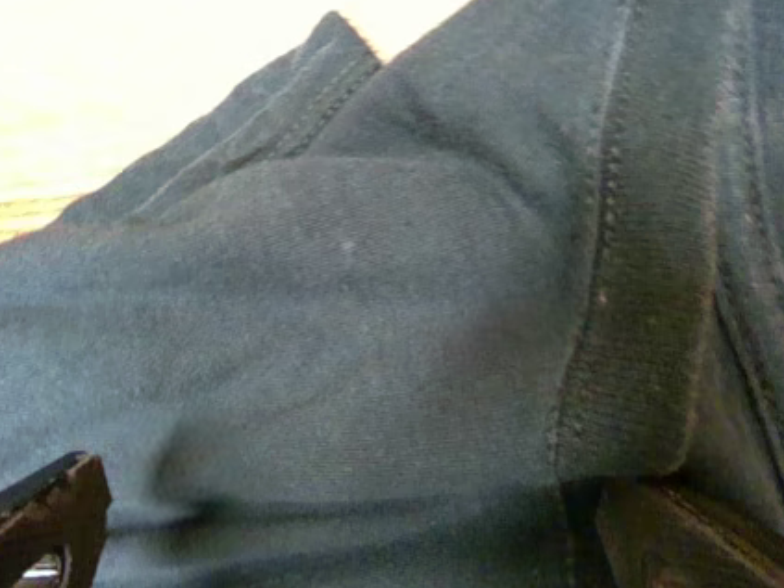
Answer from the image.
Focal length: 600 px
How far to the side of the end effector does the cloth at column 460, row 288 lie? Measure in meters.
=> 0.018 m to the right.
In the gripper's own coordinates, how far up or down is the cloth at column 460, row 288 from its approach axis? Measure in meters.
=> 0.025 m up.
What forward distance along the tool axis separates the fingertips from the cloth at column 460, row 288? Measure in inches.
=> 0.8 in.
